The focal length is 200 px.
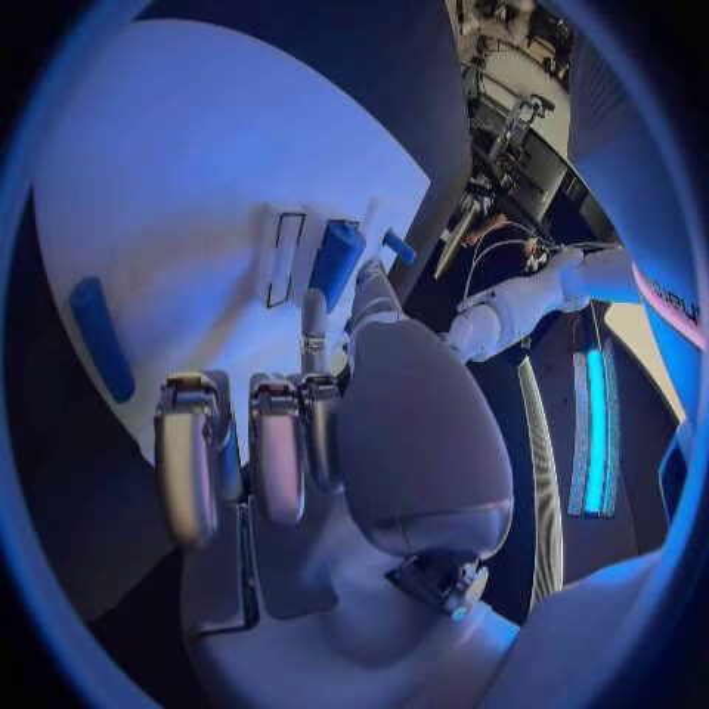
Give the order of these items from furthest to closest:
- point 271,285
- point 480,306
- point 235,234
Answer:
point 480,306 > point 271,285 > point 235,234

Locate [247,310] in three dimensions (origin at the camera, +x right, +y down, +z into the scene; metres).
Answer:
(-0.072, -0.024, 0.128)

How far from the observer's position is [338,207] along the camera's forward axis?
0.143 metres

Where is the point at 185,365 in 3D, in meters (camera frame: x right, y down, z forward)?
(-0.105, 0.006, 0.101)

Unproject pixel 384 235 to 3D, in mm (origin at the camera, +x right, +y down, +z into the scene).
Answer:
(43, -117, 229)

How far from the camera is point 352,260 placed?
0.447 ft

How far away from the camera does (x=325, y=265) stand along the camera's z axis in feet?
0.446

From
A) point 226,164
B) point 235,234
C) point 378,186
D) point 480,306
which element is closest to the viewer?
point 226,164

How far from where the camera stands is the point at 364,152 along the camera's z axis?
126 millimetres

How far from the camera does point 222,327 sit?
0.377 feet

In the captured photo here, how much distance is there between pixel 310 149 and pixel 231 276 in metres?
0.077

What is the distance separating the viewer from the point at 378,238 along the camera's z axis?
227 mm

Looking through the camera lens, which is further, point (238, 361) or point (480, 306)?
point (480, 306)

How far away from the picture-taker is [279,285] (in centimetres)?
12.8

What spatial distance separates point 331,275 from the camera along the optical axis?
140 millimetres

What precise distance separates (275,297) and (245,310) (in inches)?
0.88

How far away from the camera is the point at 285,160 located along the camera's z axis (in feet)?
0.284

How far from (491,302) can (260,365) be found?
0.433 m

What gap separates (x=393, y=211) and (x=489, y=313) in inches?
10.50

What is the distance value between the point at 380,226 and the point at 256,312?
0.160m

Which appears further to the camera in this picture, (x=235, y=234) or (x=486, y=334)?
(x=486, y=334)

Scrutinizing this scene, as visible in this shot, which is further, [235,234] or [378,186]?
[378,186]

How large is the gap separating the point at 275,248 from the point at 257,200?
0.082 feet
